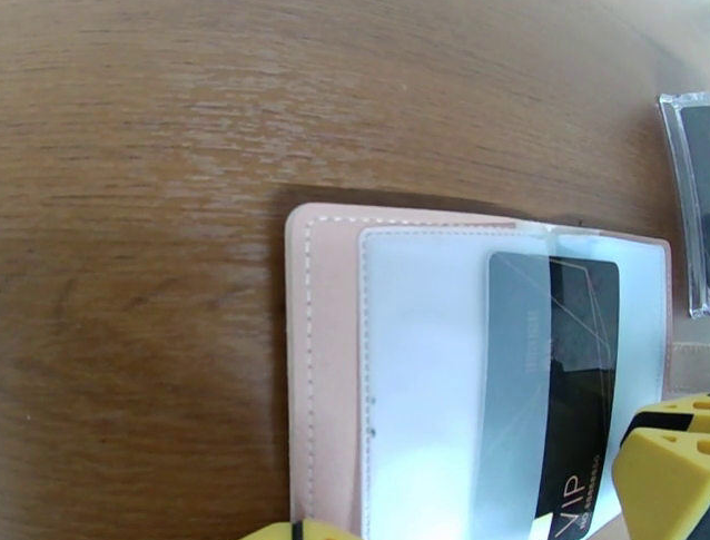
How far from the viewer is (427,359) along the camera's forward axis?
9.0 cm

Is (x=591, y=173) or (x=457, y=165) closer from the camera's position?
(x=457, y=165)

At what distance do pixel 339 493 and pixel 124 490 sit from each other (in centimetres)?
4.1

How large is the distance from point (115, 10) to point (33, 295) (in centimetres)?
5.7

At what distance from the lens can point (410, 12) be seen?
101 mm

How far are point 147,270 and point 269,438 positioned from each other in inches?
1.48

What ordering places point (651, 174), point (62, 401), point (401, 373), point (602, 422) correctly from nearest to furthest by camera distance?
point (62, 401), point (401, 373), point (602, 422), point (651, 174)

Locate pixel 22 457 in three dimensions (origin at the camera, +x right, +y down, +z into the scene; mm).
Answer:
(-58, 33, 62)

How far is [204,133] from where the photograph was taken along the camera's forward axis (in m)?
0.080

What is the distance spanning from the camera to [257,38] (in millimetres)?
85

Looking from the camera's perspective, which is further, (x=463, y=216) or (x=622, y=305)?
(x=622, y=305)

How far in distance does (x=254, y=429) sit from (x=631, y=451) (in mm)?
97

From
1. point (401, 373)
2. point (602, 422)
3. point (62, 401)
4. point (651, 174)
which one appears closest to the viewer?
point (62, 401)

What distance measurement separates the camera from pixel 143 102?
0.075 metres

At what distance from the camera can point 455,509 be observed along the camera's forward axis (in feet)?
0.301

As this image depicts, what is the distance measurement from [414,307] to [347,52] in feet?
0.181

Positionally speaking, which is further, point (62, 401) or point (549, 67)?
point (549, 67)

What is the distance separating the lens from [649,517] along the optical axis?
82mm

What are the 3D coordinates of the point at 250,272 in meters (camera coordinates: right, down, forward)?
(-0.018, 0.000, 0.083)

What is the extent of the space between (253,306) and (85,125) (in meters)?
0.046

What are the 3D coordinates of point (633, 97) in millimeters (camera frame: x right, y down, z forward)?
(110, -68, 146)

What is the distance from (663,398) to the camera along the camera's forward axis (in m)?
0.147

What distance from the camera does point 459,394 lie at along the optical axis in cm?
9.2
